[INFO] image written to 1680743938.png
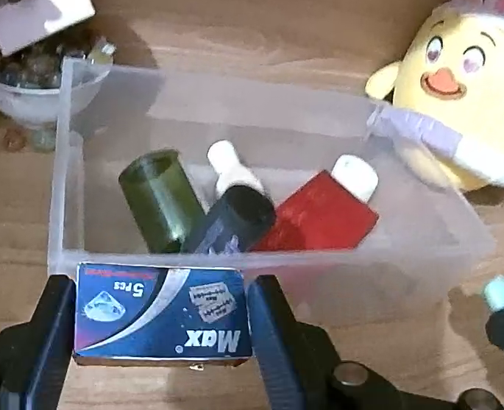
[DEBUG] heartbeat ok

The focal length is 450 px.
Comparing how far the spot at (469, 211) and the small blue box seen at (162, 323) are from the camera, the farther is the spot at (469, 211).
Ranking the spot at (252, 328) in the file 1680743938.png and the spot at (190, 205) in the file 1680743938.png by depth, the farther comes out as the spot at (190, 205) in the file 1680743938.png.
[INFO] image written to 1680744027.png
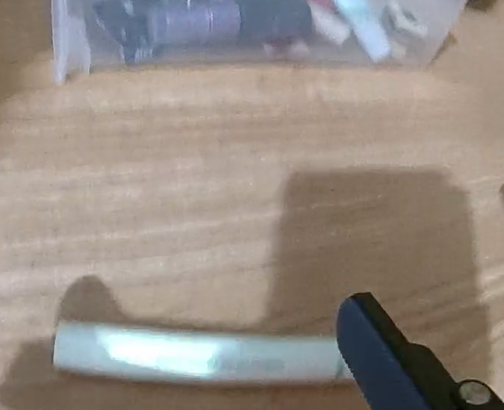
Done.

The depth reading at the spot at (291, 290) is 173 millimetres.
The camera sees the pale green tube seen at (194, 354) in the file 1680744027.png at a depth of 134 millimetres.
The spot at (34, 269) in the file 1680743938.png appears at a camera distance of 233 millimetres.
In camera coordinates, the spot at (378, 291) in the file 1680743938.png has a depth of 249 millimetres.
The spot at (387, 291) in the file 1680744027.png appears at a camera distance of 184 millimetres.
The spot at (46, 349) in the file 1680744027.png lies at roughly 133 millimetres from the camera.
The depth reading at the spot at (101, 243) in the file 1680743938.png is 261 millimetres.
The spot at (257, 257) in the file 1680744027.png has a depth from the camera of 178 millimetres.
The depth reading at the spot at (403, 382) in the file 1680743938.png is 256 millimetres.
